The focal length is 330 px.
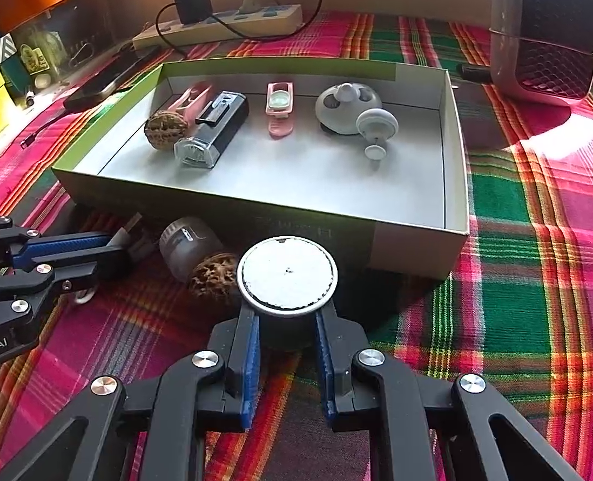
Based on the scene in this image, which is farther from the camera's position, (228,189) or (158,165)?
(158,165)

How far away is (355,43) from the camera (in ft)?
1.059

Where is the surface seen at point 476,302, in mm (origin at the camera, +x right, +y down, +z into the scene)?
(81, 29, 133)

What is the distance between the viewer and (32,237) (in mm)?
128

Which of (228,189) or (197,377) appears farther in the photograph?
(228,189)

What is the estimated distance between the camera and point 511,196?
0.549ft

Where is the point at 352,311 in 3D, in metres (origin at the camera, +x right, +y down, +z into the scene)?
(0.024, 0.031, 0.139)

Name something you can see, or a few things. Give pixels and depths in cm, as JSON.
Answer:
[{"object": "round tin", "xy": [287, 281], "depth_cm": 11.0}]

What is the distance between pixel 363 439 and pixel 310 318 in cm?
5.4

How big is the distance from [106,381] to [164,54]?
1.479 ft

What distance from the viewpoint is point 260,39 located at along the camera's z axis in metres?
0.352

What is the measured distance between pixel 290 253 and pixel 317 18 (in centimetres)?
42.8

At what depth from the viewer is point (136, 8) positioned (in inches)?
18.25

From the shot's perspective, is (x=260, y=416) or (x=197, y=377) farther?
(x=260, y=416)

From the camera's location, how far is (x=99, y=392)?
0.207 feet

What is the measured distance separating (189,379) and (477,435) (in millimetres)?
66

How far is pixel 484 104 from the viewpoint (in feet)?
0.752

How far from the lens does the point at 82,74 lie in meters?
0.416
